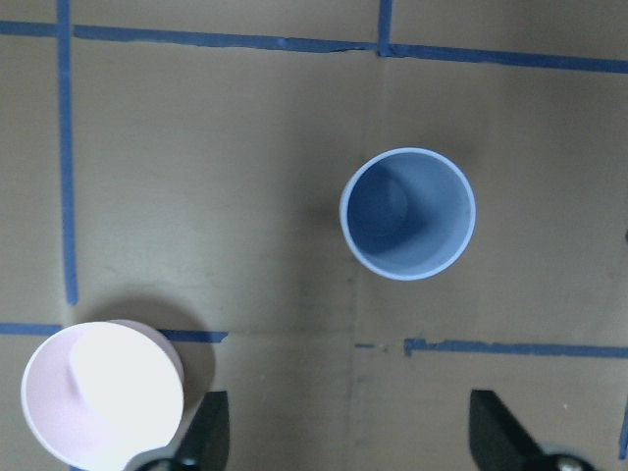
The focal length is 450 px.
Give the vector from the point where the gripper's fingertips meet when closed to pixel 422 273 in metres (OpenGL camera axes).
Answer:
(0.051, 0.035, -0.114)

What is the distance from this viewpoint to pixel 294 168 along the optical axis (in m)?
0.369

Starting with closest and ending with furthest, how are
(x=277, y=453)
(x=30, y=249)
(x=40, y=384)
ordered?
(x=40, y=384), (x=30, y=249), (x=277, y=453)

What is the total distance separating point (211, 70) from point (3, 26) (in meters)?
0.162

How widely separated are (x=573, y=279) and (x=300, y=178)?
0.812 feet

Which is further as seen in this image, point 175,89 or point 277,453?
point 277,453

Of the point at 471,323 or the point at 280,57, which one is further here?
the point at 471,323

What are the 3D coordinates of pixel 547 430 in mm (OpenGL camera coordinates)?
(204, -175, -404)

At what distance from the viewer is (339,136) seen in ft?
1.203

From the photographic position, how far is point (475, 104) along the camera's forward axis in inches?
14.41

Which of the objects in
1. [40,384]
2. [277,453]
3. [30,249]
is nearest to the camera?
[40,384]

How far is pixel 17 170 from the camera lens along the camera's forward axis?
36.4 cm

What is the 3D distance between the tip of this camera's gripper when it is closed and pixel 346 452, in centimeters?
27.7

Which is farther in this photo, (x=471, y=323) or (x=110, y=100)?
(x=471, y=323)

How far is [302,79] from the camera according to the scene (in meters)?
0.360

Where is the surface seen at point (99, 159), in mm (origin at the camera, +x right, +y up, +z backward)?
(-176, 60, -364)

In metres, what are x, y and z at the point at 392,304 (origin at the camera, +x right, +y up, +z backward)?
(0.063, -0.060, -0.386)

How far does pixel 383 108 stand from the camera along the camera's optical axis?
1.195ft

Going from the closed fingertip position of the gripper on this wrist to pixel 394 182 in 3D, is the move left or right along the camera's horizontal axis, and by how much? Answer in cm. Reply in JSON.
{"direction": "right", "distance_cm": 5.0}

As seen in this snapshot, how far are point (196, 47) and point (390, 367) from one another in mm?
307

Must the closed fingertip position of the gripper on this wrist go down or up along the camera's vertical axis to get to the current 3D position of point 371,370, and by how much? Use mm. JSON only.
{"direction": "down", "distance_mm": 59}

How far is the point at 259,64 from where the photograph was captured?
357mm

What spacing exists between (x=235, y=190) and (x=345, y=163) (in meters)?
0.093

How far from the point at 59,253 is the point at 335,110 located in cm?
25.5

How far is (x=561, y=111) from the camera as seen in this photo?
369 millimetres

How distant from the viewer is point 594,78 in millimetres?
366
